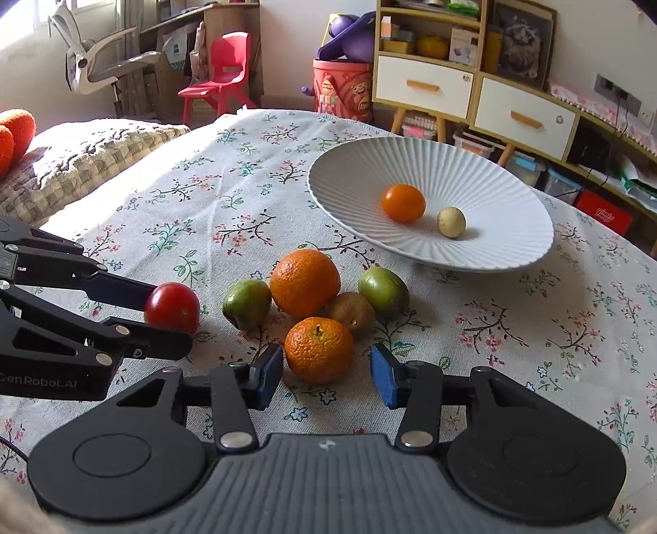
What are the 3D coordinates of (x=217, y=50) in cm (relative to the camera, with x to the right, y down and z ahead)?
(-54.0, -113.7, 113.4)

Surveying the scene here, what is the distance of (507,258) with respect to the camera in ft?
0.567

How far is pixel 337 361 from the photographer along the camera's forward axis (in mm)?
145

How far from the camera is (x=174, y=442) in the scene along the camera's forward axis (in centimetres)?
5.0

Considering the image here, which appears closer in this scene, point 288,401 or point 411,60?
point 288,401

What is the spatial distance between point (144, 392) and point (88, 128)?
53.4 cm

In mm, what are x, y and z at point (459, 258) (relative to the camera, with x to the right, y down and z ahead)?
(84, -13, 179)

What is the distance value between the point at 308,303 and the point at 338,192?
10.9cm

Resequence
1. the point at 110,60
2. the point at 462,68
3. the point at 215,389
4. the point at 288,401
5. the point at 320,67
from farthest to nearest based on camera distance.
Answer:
the point at 110,60, the point at 320,67, the point at 462,68, the point at 288,401, the point at 215,389

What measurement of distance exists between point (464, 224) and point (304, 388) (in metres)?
0.175

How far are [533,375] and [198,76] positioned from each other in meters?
1.779

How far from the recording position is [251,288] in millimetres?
175

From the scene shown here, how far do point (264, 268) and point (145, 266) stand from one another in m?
0.102

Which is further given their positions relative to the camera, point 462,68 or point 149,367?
point 462,68

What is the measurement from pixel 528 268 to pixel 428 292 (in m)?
0.114

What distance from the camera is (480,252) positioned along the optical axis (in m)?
0.194

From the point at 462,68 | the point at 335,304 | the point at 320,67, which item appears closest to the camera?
the point at 335,304

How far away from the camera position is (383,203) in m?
0.242

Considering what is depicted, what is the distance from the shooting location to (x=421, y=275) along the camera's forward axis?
211 millimetres

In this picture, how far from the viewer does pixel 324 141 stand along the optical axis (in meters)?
0.376

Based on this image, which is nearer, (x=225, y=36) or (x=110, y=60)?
(x=225, y=36)

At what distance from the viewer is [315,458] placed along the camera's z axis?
5.1cm

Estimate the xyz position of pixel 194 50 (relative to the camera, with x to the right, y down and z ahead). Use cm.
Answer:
(-67.7, -117.8, 113.4)
